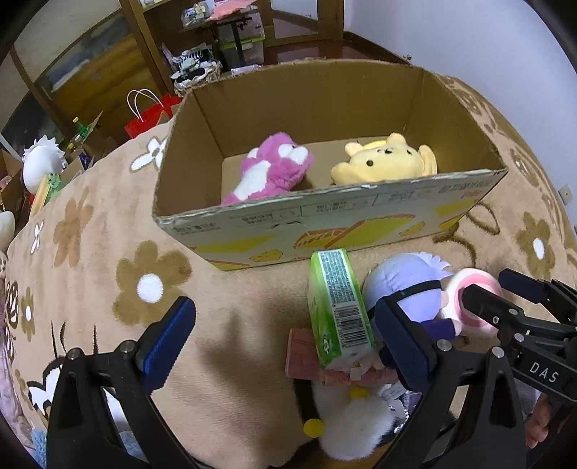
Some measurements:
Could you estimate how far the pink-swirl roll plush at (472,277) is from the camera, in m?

0.127

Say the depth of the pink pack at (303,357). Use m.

0.155

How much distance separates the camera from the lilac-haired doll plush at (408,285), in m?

0.136

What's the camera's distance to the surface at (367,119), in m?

0.221

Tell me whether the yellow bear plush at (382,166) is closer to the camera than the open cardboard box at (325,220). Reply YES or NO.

NO

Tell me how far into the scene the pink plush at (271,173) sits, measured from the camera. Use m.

0.178

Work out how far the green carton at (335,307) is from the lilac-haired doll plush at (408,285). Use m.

0.057

